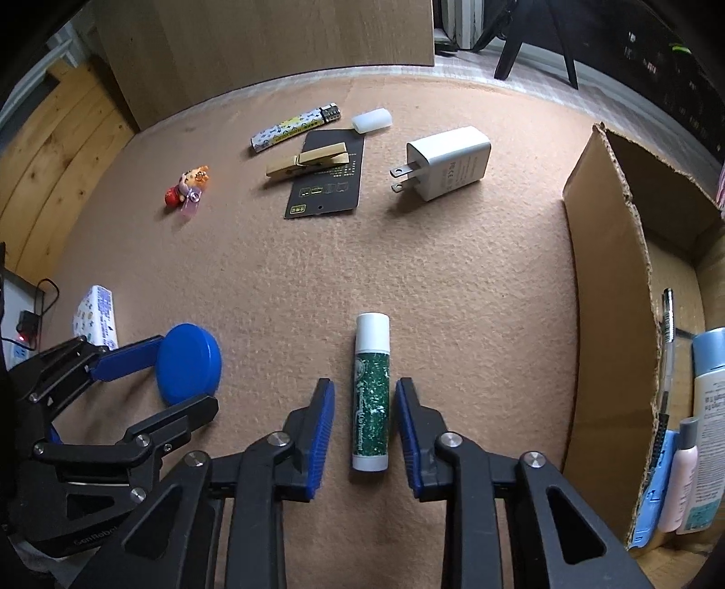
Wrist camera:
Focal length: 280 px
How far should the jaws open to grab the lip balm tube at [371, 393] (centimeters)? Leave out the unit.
1.6
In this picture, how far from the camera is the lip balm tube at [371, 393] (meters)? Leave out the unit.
0.116
